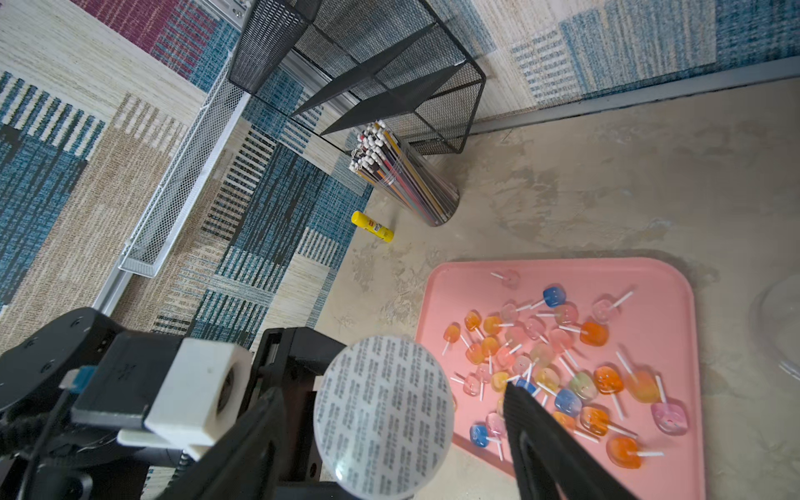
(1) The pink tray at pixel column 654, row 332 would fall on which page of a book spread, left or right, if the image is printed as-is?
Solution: Right
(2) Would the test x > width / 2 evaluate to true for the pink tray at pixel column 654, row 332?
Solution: Yes
